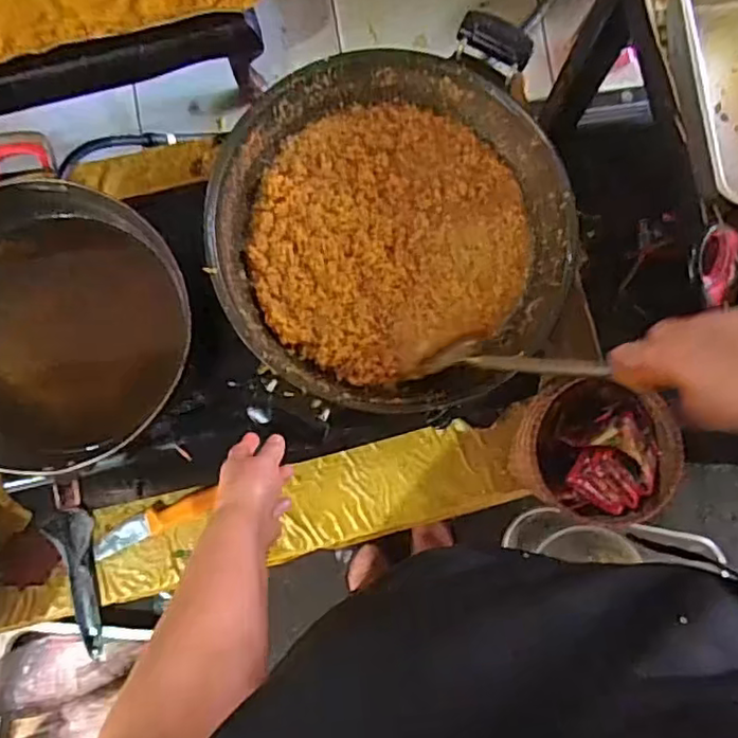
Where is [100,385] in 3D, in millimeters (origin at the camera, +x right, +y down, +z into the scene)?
(-306, 19, 744)

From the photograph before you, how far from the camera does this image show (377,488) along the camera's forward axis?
0.922 m

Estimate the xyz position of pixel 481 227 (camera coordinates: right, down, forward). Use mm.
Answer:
(134, -169, 780)

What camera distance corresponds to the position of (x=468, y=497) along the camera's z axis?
0.946 metres

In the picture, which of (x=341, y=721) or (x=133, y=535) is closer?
(x=341, y=721)

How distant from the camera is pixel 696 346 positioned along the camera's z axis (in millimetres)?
446

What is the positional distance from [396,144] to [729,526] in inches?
40.85

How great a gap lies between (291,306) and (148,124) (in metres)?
0.705

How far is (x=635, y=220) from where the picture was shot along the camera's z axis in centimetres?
112.3

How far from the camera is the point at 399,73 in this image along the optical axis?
759 millimetres

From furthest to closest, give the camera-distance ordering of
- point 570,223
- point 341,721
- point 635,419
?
point 635,419 > point 570,223 > point 341,721

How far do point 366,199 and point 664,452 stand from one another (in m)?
0.496

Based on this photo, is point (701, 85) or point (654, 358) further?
point (701, 85)

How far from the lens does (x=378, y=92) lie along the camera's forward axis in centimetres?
76.9

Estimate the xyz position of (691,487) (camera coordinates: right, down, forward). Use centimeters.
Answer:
(63.8, 23.4, 129.3)

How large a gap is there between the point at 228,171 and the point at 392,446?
0.433 meters

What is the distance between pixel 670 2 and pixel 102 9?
0.599 meters

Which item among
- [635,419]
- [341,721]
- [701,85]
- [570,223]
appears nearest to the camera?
[341,721]

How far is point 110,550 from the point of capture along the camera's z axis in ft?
2.931

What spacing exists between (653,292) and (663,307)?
0.029 metres

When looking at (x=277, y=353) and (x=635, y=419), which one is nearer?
(x=277, y=353)

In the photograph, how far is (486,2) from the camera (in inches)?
49.62

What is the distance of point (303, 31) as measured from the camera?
4.062ft
